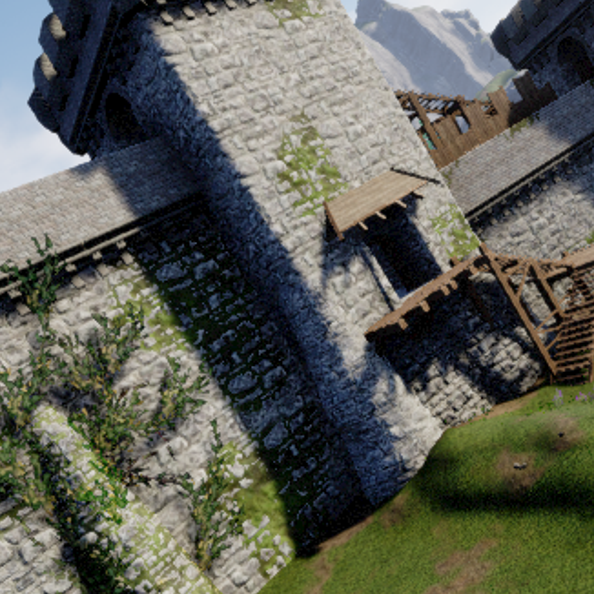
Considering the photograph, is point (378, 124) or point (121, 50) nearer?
point (121, 50)

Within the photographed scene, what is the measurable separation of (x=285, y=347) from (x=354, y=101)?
35.6 feet

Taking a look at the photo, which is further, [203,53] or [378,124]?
[378,124]

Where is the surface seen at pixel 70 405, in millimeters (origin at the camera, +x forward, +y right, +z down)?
(19125, -7479, 3624)

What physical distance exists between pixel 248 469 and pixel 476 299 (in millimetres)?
12145

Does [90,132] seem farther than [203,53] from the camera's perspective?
Yes

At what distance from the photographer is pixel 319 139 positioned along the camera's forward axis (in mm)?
23848

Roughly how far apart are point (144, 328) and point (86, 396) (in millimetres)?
3152

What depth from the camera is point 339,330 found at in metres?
21.6

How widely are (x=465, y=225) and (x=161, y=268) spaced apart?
13.8m

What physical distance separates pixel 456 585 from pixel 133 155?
18.2 m

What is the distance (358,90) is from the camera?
25.7 meters

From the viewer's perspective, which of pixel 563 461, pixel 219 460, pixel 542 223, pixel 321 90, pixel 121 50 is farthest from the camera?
pixel 542 223

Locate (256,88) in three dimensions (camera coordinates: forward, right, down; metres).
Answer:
(22.97, -1.55, -7.87)

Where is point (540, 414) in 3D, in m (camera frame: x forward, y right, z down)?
(20.03, 8.53, 4.16)

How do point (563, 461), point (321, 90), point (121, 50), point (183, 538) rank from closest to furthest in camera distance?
point (563, 461) < point (183, 538) < point (121, 50) < point (321, 90)

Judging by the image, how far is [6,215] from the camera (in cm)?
1949

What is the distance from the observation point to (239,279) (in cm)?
2365

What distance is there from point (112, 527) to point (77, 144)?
733 inches

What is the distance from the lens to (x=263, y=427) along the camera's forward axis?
22.3 m

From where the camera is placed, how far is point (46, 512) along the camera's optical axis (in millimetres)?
17841

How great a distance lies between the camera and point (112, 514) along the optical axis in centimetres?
1782

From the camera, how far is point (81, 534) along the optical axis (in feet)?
58.0
